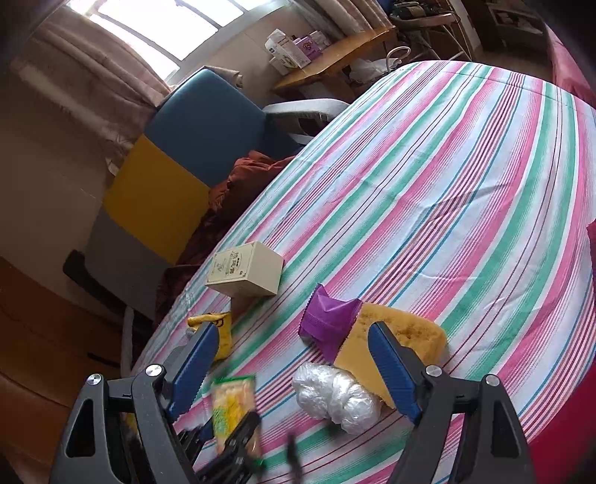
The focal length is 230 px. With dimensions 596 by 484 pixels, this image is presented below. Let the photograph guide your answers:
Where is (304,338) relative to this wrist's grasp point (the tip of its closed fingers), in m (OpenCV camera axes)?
(0.011, 0.044, 0.095)

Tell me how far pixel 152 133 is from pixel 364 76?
0.870m

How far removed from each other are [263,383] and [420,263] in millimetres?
203

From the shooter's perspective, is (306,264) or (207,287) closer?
(306,264)

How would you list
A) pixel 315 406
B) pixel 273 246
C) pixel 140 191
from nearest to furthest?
pixel 315 406 < pixel 273 246 < pixel 140 191

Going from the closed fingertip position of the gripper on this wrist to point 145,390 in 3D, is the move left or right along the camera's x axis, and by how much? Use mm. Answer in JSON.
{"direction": "left", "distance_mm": 53}

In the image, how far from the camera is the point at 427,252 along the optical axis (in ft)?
0.592

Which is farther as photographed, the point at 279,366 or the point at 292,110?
the point at 292,110

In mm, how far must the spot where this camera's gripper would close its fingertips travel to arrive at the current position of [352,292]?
103

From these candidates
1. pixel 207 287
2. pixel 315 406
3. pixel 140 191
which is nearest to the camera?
pixel 315 406

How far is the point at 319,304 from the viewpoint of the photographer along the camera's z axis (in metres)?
0.201

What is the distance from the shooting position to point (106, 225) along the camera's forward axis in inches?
30.66

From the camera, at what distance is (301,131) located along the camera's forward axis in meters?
1.133

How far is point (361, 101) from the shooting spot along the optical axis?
1.207ft

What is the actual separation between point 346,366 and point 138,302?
1.174 meters

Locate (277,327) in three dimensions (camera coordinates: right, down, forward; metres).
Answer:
(-0.017, 0.077, 0.255)

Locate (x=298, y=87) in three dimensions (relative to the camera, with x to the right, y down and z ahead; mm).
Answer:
(23, -691, 729)

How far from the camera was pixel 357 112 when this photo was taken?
35.7 cm

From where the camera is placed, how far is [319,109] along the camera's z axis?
0.494 metres

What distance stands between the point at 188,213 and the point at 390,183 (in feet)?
2.708

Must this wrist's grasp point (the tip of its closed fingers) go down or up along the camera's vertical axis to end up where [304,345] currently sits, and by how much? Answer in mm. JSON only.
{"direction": "down", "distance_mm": 50}

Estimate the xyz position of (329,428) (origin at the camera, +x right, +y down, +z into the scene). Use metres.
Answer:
(0.032, 0.146, 0.158)

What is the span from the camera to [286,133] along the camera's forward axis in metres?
0.828

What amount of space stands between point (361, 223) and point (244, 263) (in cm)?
14.3

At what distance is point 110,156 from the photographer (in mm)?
771

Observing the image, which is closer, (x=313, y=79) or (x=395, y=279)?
(x=395, y=279)

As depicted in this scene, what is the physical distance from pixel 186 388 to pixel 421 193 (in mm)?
255
